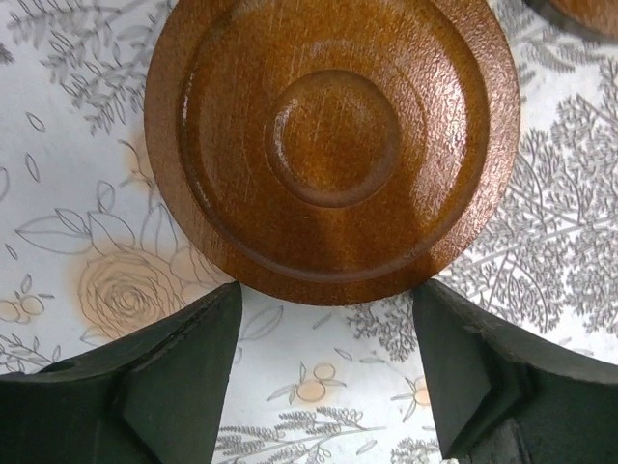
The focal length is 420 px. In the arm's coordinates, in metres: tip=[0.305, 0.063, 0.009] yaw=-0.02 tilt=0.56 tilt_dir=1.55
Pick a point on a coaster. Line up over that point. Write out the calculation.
Coaster: at (332, 145)
Where the gripper would land: (327, 288)
Error right in the image: about 0.002 m
Error up in the image: about 0.051 m
Image right, in the arm's axes = (cos(yaw), sin(yaw)) = (cos(-0.02), sin(-0.02)) = (1.000, -0.020)
Image up, in the arm's axes = (-sin(yaw), cos(yaw)) = (0.020, 1.000)
Move = error right * image right + error up * image up = 0.002 * (1.000, -0.020) + 0.051 * (0.020, 1.000) = (0.003, 0.051) m
New position = tip + move = (0.305, 0.063) + (0.003, 0.051) = (0.308, 0.114) m
Distance to move = sqrt(0.003^2 + 0.051^2) = 0.051 m
Lined up to begin with (within 0.02 m)? 0.051 >= 0.02, so no
